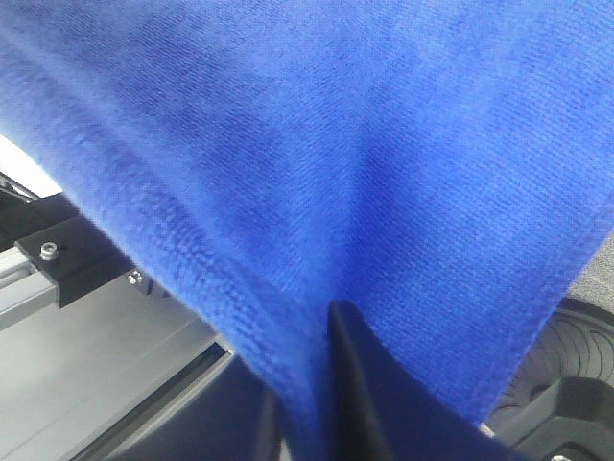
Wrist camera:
Depth of pixel x=47, y=217 from the viewer (inches)? Number only. 14.4
How far apart are pixel x=381, y=350 and pixel x=145, y=362 in real space, point to point (inches)? Number only. 12.2
Estimate how far from the lens pixel x=57, y=295 is. (Unit: inches) Number only. 10.7
How far is pixel x=103, y=408 from me, looking through this camera (inches)? Number only. 13.1
If I'm looking through this camera, how far away is pixel x=145, y=362 (inches)? Number only. 14.1
